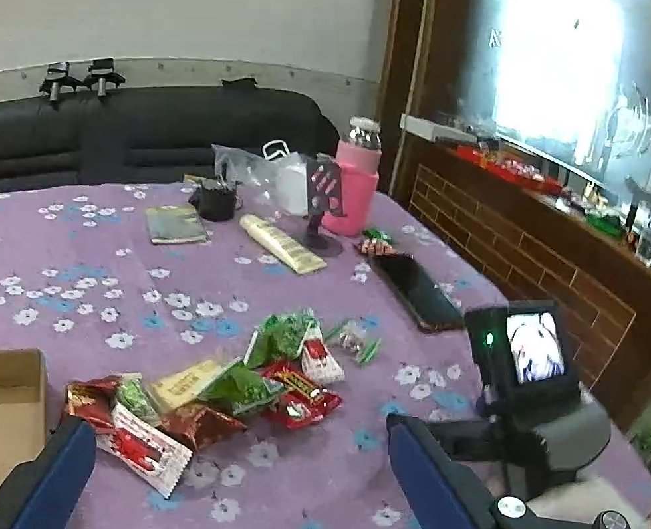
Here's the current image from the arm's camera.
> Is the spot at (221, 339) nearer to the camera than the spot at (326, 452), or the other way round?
The spot at (326, 452).
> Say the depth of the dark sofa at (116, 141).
~4.3 ft.
